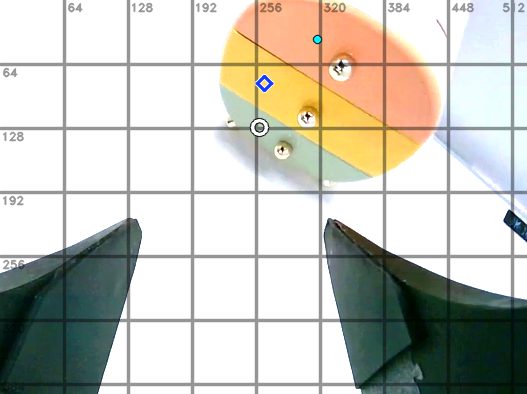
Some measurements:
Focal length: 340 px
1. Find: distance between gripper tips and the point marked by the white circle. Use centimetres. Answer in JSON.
{"result_cm": 29.3}
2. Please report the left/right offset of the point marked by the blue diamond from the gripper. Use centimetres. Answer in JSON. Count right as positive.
{"right_cm": 2.4}
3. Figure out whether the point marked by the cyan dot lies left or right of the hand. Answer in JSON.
{"result": "right"}
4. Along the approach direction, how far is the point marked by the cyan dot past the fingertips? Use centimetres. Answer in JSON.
{"result_cm": 21.0}
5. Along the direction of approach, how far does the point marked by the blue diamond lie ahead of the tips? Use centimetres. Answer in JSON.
{"result_cm": 23.6}
